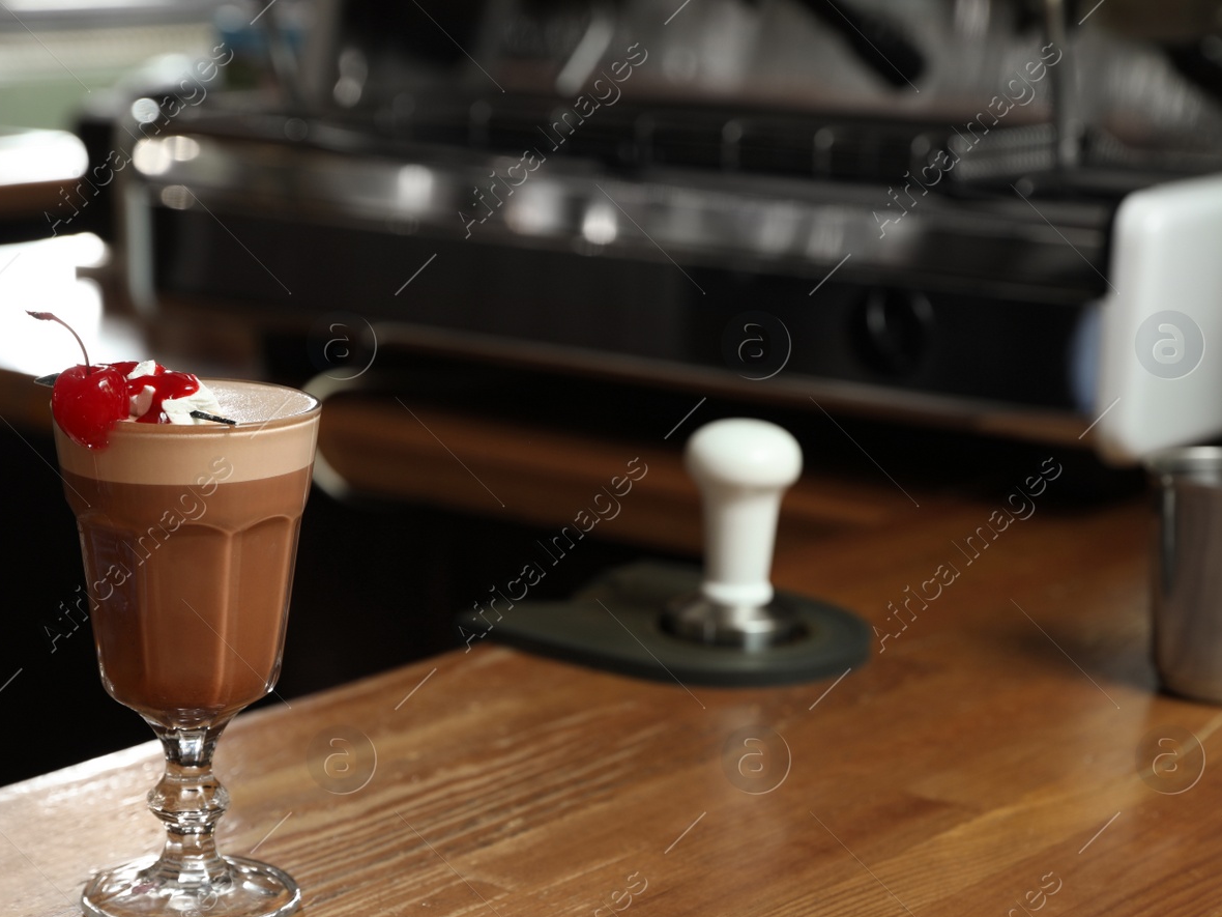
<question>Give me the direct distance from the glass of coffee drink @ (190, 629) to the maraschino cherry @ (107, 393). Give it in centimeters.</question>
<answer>approx. 7 centimeters</answer>
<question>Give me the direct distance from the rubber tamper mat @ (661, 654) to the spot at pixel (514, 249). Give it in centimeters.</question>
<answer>approx. 32 centimeters</answer>
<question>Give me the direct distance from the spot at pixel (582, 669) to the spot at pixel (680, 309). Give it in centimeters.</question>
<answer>approx. 27 centimeters</answer>
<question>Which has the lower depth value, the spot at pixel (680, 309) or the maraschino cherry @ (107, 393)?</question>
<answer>the maraschino cherry @ (107, 393)</answer>
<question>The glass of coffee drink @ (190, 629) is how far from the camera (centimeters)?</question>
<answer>approx. 81 centimeters</answer>
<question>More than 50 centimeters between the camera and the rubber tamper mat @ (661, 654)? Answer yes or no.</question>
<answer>yes</answer>
